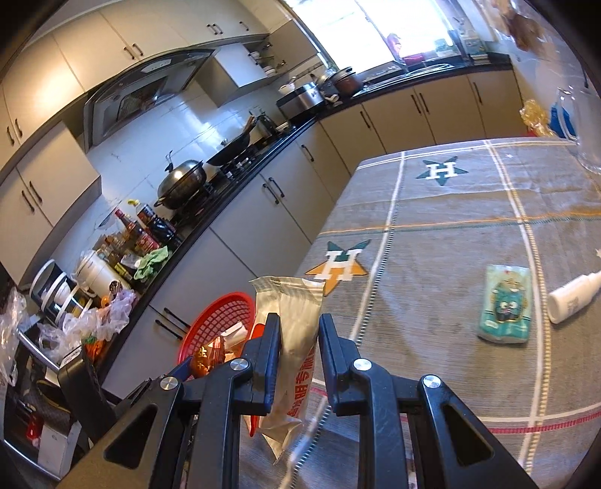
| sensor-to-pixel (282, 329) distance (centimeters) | 10.9 |
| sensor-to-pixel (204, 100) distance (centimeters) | 135.3 |
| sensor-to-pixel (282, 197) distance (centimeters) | 118.3 |
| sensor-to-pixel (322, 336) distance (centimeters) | 10.1 |
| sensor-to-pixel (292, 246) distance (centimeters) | 122.8 |
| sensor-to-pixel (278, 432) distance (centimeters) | 10.3 |
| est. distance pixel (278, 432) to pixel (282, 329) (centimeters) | 6.3 |
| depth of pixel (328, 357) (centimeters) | 8.5 |
